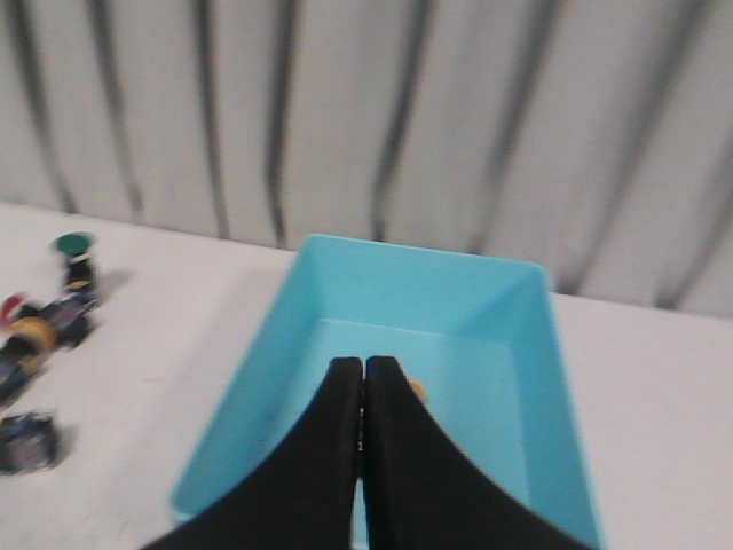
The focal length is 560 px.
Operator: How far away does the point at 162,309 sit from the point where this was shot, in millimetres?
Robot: About 600 millimetres
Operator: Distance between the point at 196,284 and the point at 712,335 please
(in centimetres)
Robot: About 57.7 centimetres
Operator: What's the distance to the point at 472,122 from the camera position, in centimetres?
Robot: About 57.8 centimetres
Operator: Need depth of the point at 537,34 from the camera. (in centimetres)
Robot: About 53.6 centimetres
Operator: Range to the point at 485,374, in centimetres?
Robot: About 54.9 centimetres
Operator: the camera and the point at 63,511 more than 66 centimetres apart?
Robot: No
